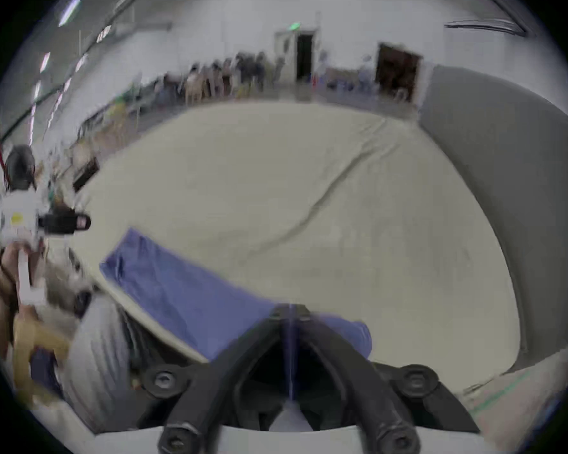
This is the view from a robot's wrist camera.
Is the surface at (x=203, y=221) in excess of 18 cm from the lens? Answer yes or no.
yes
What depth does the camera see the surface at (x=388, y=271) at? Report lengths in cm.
Roughly 30.6 cm from the viewpoint.
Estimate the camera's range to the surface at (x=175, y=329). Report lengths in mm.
224 mm.
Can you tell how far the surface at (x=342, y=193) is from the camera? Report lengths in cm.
Roughly 46.4 cm from the viewpoint.
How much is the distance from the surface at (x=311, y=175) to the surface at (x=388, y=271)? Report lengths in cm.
It comes to 34.6 cm.
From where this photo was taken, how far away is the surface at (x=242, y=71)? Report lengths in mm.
Roughly 3521 mm from the viewpoint.
